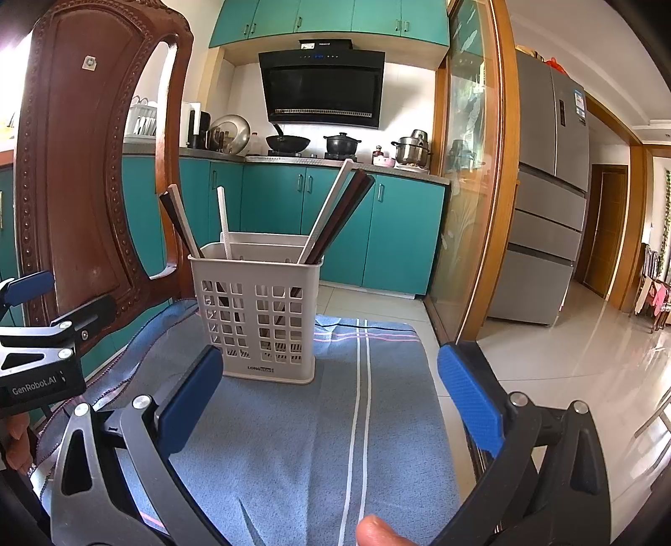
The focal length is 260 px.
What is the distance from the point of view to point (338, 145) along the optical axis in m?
1.58

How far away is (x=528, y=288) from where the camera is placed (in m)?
1.27

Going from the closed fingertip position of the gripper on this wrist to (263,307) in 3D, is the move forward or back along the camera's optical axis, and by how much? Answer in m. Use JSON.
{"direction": "forward", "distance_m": 0.128}

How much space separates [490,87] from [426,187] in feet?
2.35

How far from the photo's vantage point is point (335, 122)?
5.573 feet

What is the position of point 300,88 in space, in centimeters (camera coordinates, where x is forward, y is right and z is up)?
(152.7, -22.9, 134.3)

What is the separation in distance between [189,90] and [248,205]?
997 millimetres

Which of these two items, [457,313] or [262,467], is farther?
[457,313]

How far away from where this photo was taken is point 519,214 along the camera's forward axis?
46.19 inches

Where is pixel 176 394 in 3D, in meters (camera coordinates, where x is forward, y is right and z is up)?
(0.067, -0.051, -0.040)

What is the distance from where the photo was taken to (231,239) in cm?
30.3

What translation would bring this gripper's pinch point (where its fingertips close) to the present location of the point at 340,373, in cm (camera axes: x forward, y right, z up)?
(17.7, 0.9, -8.8)

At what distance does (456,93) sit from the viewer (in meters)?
1.22

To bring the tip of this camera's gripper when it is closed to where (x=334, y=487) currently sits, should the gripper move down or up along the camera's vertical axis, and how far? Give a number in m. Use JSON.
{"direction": "down", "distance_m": 0.142}

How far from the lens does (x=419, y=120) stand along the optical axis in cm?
166.7

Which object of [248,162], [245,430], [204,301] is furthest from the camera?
[248,162]

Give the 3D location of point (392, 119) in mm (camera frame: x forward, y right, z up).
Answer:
(1696, 463, 1179)

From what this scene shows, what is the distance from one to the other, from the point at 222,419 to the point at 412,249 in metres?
1.44

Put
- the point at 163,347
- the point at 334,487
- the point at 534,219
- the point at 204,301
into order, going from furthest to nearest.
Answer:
the point at 534,219
the point at 163,347
the point at 204,301
the point at 334,487

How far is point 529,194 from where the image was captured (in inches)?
44.15

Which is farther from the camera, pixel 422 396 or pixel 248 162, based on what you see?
pixel 248 162

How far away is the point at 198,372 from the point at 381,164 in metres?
1.59

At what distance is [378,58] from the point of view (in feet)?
4.08

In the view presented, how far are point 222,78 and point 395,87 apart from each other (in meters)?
1.42

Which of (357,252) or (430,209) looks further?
(357,252)

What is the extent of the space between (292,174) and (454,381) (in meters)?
1.54

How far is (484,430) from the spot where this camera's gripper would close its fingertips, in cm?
8.5
